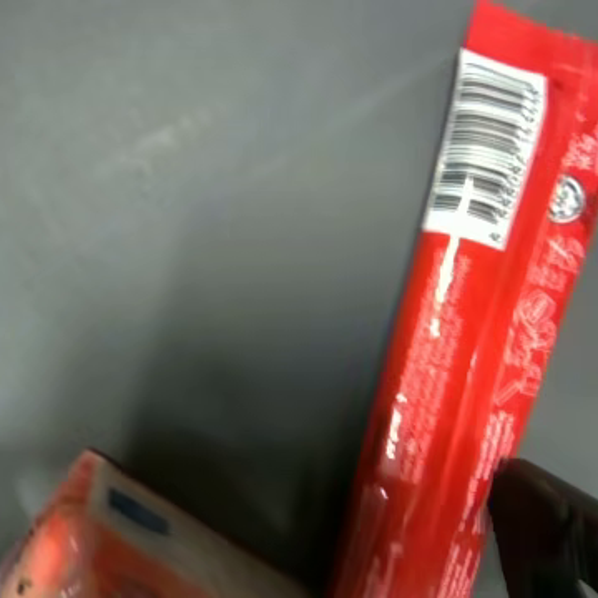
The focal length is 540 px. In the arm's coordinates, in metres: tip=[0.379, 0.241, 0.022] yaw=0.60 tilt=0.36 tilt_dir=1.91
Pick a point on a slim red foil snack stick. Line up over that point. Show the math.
Slim red foil snack stick: pixel (550, 90)
Spot straight below the gripper: (218, 468)
Gap right in the picture ≈ 0.057 m
Gap up in the picture ≈ 0.070 m
Picture right, in the arm's axes = (cos(yaw), sin(yaw)) = (cos(0.60), sin(0.60)) = (0.825, 0.565)
Picture up, in the arm's axes = (-sin(yaw), cos(yaw)) = (-0.565, 0.825)
Move = gap right · picture right + gap up · picture up = 0.057 · (0.825, 0.565) + 0.070 · (-0.565, 0.825) = (0.007, 0.090) m
Goal = tip + move = (0.379, 0.241) + (0.007, 0.090) = (0.386, 0.331) m
Distance to move = √(0.007² + 0.090²) = 0.090 m
Lined up before the move (within 0.02 m)? 0.090 ≥ 0.02, so no
